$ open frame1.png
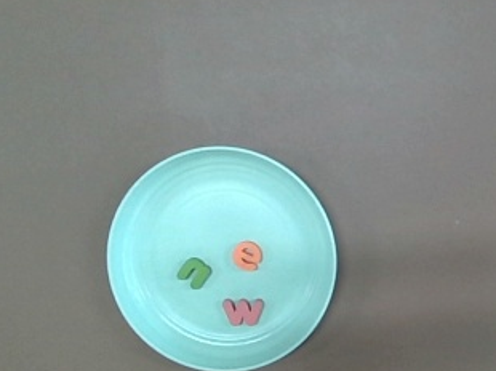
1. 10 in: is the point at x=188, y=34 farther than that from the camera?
yep
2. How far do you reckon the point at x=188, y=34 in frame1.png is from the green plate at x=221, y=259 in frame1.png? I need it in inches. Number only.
7.8
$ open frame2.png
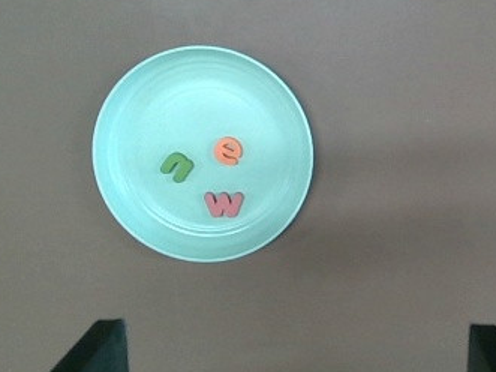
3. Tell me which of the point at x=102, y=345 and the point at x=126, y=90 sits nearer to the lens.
point at x=102, y=345
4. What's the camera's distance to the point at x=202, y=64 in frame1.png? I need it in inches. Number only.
21.9
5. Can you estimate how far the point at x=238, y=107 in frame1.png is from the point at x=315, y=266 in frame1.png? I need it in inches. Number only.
6.1
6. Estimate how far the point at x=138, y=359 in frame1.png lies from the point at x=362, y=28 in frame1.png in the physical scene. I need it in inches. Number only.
14.2
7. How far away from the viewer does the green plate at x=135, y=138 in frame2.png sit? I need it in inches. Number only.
22.0
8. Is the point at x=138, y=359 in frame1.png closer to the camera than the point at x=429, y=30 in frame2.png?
nope
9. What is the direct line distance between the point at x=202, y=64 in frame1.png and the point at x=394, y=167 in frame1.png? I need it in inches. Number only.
7.5
